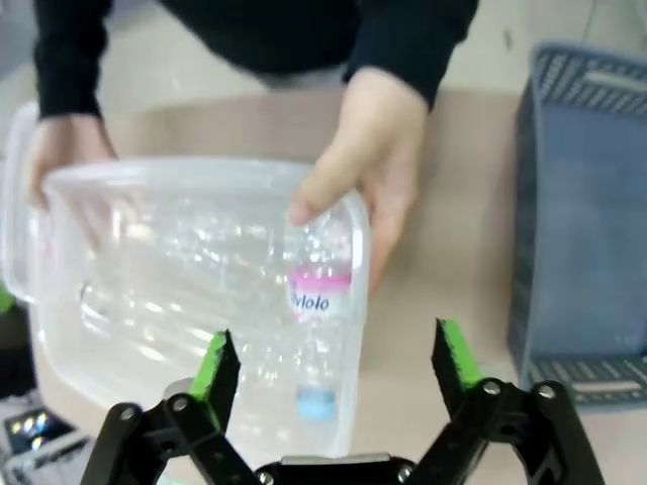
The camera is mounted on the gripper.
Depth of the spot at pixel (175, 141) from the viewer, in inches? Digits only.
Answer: 18.9
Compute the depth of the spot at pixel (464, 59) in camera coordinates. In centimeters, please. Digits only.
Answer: 113.0
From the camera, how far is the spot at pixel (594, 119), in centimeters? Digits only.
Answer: 32.4
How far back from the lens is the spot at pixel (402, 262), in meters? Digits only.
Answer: 0.396
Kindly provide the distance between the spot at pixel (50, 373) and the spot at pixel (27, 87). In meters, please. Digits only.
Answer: 2.382
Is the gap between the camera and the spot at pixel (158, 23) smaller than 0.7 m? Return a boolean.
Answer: false
